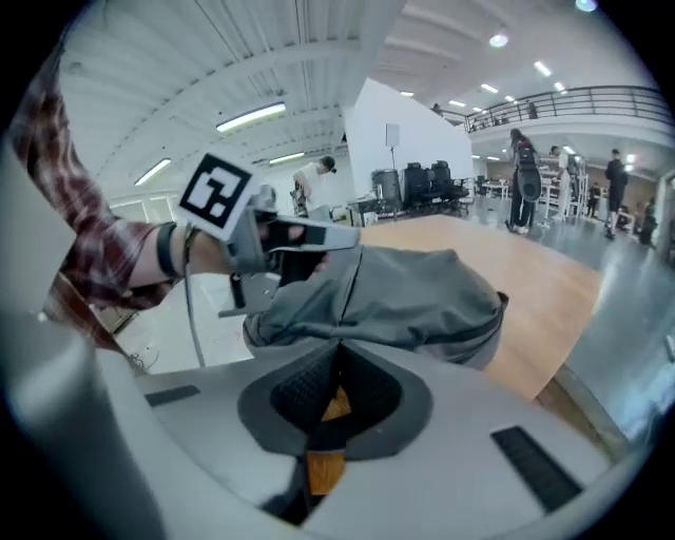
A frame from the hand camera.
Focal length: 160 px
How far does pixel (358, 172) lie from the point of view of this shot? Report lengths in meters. It's roughly 3.168 m from the lens.
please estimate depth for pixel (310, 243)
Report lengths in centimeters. Estimated at 17.1 cm.
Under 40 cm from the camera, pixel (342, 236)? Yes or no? Yes.
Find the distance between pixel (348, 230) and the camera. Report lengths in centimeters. Around 19.1 cm.
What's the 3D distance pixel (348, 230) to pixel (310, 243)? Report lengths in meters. Around 0.050 m, point to point.
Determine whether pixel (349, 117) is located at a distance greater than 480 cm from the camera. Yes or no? No.
